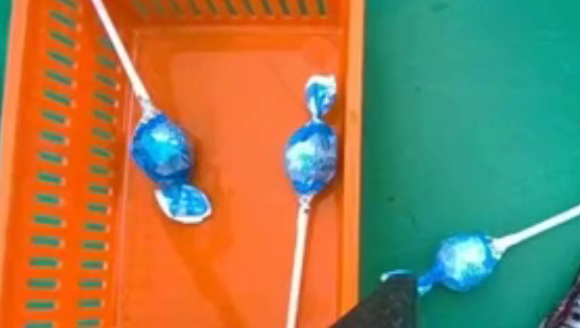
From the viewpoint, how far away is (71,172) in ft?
0.84

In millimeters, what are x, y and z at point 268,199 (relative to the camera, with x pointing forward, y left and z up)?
(268, 7, -14)

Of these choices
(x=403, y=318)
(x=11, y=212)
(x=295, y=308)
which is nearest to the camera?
(x=403, y=318)

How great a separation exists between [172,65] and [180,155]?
0.04m

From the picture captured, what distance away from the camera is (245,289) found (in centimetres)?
26.3

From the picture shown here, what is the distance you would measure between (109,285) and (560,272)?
171mm

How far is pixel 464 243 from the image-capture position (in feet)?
0.78

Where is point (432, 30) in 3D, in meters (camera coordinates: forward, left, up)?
(0.272, -0.058, 0.054)

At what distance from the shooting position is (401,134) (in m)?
0.27

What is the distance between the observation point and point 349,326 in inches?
3.32

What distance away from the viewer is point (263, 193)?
0.27m

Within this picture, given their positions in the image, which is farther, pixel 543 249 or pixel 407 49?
pixel 407 49

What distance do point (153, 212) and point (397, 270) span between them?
9.7cm

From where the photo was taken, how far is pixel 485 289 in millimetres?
247

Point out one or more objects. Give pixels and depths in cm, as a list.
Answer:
- loose lollipop (478, 253): 23.5 cm

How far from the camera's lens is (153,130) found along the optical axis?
10.32 inches

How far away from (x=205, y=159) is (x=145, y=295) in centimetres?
5.6

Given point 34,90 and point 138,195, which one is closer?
point 34,90
